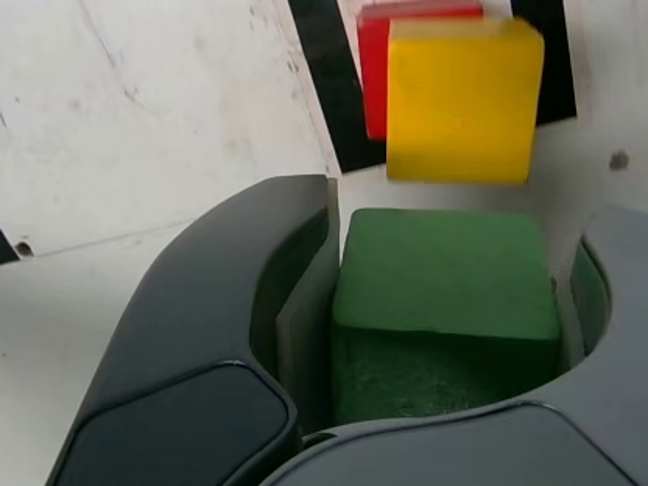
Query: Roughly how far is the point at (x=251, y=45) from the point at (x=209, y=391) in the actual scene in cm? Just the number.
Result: 19.5
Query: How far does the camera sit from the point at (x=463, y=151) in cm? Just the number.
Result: 17.5
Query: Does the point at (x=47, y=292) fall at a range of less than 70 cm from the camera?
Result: Yes
